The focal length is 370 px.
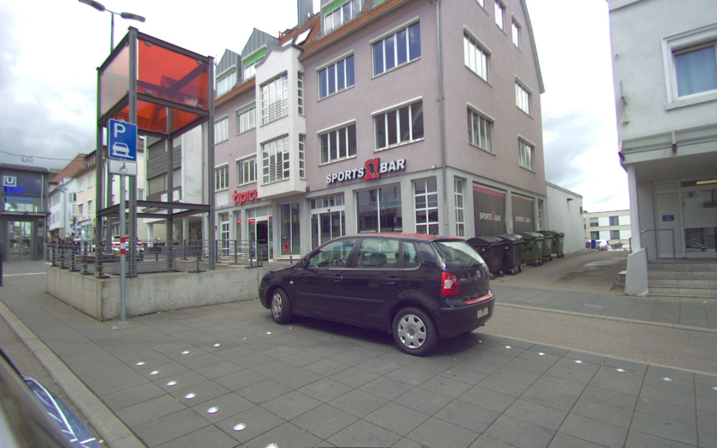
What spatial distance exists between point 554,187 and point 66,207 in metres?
62.8

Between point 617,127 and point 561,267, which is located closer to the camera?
point 617,127

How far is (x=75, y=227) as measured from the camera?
45.8 meters

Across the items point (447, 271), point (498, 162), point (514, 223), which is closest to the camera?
point (447, 271)

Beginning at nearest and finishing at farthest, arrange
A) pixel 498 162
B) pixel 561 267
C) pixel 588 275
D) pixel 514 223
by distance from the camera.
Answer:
pixel 588 275 < pixel 561 267 < pixel 498 162 < pixel 514 223

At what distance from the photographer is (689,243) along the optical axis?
11855 millimetres

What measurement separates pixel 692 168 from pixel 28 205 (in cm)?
3149

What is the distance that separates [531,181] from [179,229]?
28.4 m

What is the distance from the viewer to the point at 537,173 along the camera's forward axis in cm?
2092

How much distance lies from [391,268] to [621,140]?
333 inches

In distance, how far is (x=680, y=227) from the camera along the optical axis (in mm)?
12000

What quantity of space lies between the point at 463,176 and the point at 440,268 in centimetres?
1020

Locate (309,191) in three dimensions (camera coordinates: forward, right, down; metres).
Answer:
(17.72, -2.05, -1.45)

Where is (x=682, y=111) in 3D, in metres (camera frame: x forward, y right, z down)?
(8.86, 7.83, -2.56)

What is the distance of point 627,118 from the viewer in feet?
31.3

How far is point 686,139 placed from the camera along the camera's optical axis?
8592mm

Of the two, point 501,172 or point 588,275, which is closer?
point 588,275

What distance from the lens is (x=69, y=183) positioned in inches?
2158

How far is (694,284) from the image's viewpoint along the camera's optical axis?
29.8ft

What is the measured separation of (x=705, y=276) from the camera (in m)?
9.20

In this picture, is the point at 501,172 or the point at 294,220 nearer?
the point at 501,172

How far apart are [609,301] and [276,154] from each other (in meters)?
14.8

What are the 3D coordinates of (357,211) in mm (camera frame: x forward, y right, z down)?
(16099, 190, -484)
